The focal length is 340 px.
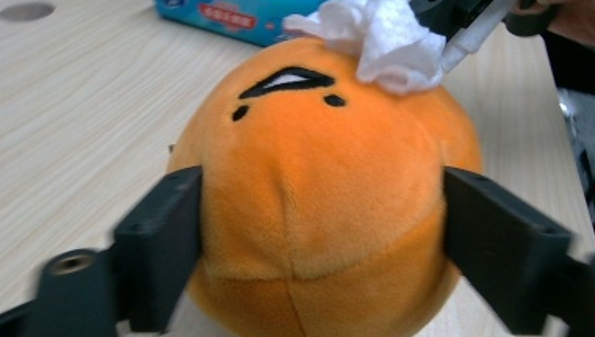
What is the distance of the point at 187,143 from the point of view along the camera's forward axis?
0.10m

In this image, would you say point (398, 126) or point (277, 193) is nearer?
point (277, 193)

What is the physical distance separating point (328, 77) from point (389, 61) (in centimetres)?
2.6

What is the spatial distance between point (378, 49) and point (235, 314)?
0.09 metres

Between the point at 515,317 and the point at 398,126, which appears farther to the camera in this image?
the point at 398,126

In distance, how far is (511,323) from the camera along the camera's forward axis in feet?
0.23

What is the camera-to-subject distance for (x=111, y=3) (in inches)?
14.53

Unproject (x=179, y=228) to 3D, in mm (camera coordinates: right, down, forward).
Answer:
(-25, 13, 72)

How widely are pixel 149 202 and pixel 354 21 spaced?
90 millimetres

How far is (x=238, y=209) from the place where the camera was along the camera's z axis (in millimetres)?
80

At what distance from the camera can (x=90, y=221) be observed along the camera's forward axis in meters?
0.18

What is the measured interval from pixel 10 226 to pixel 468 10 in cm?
23.7

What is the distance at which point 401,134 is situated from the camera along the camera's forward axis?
0.09m

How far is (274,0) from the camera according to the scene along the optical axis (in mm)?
283

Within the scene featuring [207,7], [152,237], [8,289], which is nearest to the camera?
[152,237]

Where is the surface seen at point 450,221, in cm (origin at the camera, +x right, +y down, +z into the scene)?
(3.9, 1.4, 8.8)

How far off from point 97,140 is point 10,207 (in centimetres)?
6.3

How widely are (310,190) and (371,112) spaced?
3.7cm

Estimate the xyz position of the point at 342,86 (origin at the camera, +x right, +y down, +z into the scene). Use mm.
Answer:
(12, -22, 94)

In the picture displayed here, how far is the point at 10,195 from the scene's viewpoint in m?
0.19

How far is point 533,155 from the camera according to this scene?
24.9 centimetres

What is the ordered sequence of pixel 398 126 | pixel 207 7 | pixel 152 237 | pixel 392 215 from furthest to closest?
pixel 207 7
pixel 398 126
pixel 392 215
pixel 152 237
